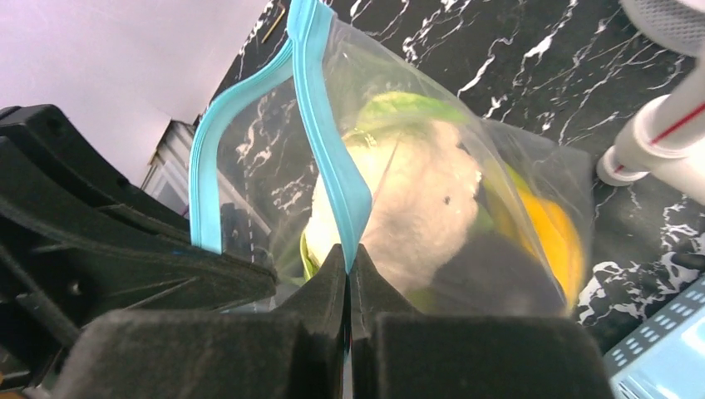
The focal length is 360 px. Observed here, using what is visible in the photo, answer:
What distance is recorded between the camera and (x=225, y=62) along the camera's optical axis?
1.934ft

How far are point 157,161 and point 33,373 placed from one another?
0.59 meters

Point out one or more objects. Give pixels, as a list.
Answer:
- yellow banana (549, 225)

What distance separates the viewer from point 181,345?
0.03 metres

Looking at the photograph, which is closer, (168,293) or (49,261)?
(49,261)

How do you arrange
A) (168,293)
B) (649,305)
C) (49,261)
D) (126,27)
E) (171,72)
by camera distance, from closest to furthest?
(49,261) → (168,293) → (649,305) → (126,27) → (171,72)

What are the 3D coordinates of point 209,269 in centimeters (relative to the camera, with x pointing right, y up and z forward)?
(-6.4, -2.9, 15.9)

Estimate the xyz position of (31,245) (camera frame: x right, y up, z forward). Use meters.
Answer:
(-0.113, -0.015, 0.125)

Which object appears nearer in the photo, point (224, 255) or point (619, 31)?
point (224, 255)

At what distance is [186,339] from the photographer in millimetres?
32

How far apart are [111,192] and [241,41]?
1.657ft

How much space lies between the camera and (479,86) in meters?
0.40

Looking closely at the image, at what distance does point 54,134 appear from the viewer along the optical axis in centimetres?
13.8

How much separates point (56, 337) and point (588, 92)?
43.9cm

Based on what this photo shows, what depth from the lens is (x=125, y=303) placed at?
15.5cm

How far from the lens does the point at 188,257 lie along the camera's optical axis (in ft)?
0.51

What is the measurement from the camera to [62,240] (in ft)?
0.41

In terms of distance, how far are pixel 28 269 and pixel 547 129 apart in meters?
0.41
